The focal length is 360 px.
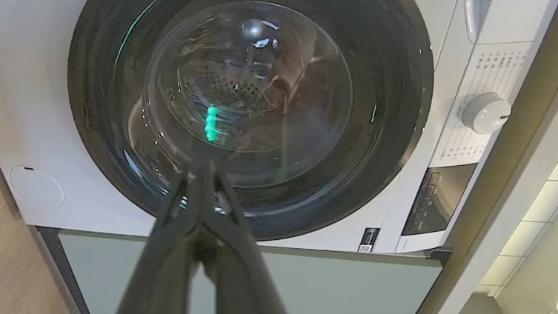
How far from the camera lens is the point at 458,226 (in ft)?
2.389

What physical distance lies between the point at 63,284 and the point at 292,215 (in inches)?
28.70

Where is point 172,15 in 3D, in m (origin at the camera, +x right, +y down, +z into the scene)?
(-0.134, -0.179, 0.433)

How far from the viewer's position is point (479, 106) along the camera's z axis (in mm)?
518

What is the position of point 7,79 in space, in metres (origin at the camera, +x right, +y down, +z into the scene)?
(-0.412, -0.116, 0.480)

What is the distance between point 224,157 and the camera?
23.16 inches

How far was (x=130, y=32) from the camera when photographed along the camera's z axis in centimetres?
43.0

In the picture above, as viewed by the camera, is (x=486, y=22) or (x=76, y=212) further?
(x=76, y=212)

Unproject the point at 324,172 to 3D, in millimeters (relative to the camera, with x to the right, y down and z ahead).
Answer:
(68, 24, 589)

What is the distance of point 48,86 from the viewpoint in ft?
1.599

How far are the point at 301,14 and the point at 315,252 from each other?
18.42 inches

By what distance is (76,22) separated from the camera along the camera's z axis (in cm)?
42.9

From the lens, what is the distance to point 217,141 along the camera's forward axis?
57.6 centimetres

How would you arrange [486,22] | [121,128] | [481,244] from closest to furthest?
[486,22], [121,128], [481,244]

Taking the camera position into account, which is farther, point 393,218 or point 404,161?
point 393,218

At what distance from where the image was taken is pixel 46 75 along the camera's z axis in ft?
1.565

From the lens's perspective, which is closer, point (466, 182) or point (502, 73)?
point (502, 73)

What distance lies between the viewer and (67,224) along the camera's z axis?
68.4 centimetres

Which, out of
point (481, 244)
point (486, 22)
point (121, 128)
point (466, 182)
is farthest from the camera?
point (481, 244)

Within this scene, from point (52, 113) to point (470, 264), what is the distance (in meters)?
0.770

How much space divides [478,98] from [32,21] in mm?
606

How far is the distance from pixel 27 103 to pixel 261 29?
15.08 inches

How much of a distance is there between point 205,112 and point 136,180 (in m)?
0.157
